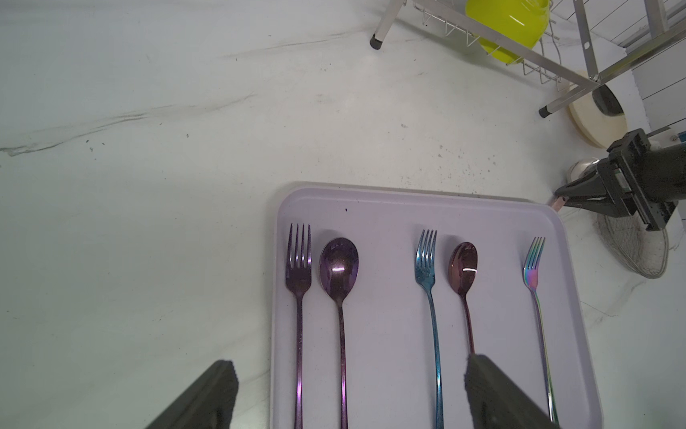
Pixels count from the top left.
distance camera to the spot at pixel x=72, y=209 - 20.0 cm
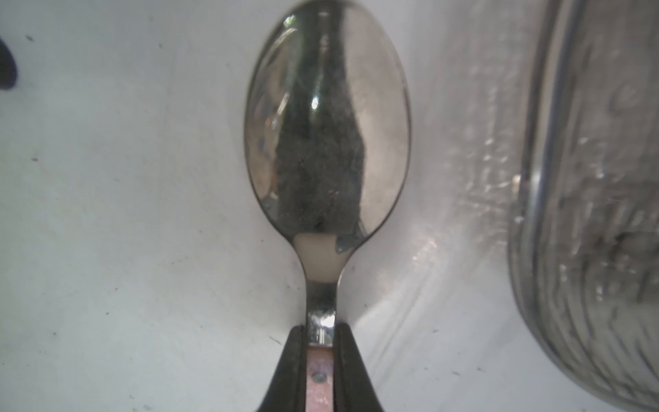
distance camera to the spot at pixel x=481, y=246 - 7.5 cm
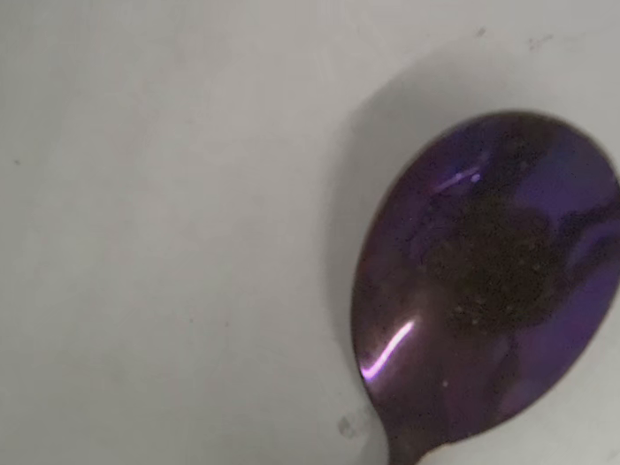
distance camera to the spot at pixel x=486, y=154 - 8.8 cm
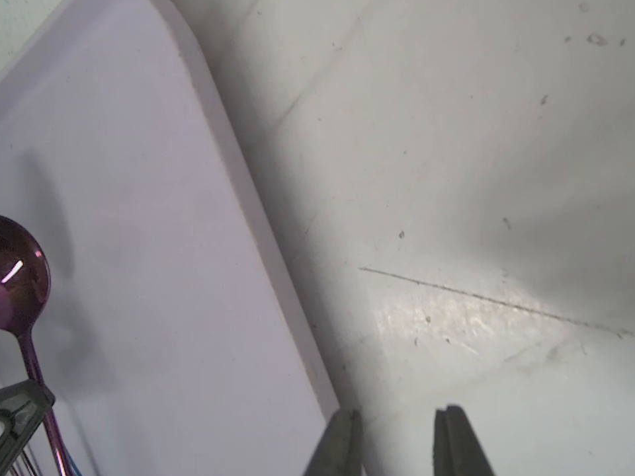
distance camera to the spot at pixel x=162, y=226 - 19.5 cm
